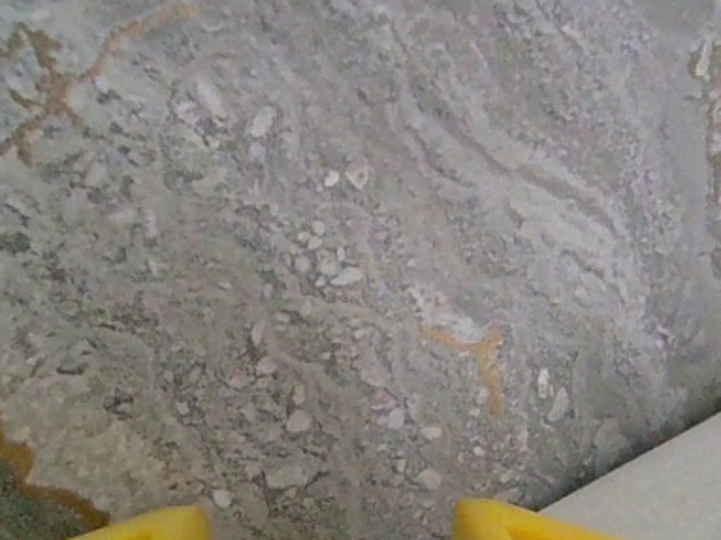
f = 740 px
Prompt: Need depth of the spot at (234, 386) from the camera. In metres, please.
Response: 0.089 m

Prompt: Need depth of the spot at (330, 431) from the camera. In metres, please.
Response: 0.098 m

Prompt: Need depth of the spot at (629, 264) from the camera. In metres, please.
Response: 0.115 m

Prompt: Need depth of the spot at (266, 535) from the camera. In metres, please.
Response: 0.097 m

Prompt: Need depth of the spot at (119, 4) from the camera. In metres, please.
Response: 0.071 m

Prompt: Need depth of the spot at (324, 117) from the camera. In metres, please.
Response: 0.085 m

